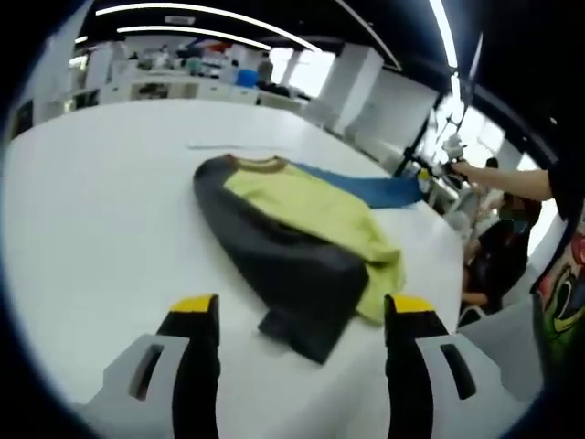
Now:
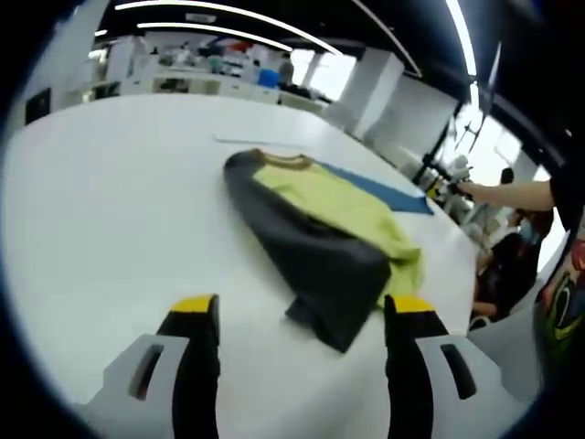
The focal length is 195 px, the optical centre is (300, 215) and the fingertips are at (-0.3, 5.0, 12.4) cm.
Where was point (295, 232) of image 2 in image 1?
[265, 241]
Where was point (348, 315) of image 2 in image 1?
[325, 326]
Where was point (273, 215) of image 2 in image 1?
[243, 224]
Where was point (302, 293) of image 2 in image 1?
[274, 306]
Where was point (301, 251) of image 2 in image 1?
[271, 261]
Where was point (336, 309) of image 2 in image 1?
[311, 320]
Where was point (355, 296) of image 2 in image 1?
[331, 305]
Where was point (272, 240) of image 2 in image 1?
[242, 251]
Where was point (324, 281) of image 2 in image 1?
[296, 292]
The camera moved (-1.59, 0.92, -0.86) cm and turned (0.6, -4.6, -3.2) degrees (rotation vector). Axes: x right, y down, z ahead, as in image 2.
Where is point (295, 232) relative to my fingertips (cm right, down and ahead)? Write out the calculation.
Match in image 1: (265, 241)
Lens distortion: small
With the camera's turn undone = (265, 241) rotated by (-0.6, 4.6, 3.2) degrees = (279, 241)
Disparity in x = 279 − 295 = -16 px
Pixels from centre = 279 − 300 = -21 px
Depth = (focal length × move right − pixels from centre × move ahead) ÷ disparity = (195 × (-1.59) − (-21) × (-0.86)) ÷ (-16) = (-310.05 − 18.06) ÷ (-16) = -328.11 ÷ (-16) = 20.5 cm
Right of the camera = (x − centre x) × depth ÷ focal length = (295 − 300) × 20.5 ÷ 195 = -0.5 cm
Down from the camera = (y − centre y) × depth ÷ focal length = (232 − 215) × 20.5 ÷ 195 = 1.8 cm
From the fingertips = (right, down, depth) − fingertips = (-0.5, 1.8, 20.5) − (-0.3, 5.0, 12.4) = (-0.2, -3.2, 8.1) cm
Would the fingertips close on that exact spot? no
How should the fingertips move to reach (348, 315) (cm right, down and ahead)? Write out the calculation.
Match in image 1: (325, 326)
Lens distortion: large, but it mostly cancels out here
With the camera's turn undone = (325, 326) rotated by (-0.6, 4.6, 3.2) degrees = (335, 332)
Disparity in y = 332 − 315 = 17 px
Pixels from centre = 332 − 215 = 117 px
Depth = (focal length × move down − pixels from centre × move ahead) ÷ disparity = (195 × 0.92 − 117 × (-0.86)) ÷ 17 = (179.4 − (-100.62)) ÷ 17 = 280.02 ÷ 17 = 16.5 cm
Right of the camera ≈ 4.7 cm
Down from the camera ≈ 9.7 cm
From the fingertips = (right, down, depth) − fingertips = (4.7, 9.7, 16.5) − (-0.3, 5.0, 12.4) = (5.0, 4.7, 4.1) cm
Would the fingertips close on that exact spot? no
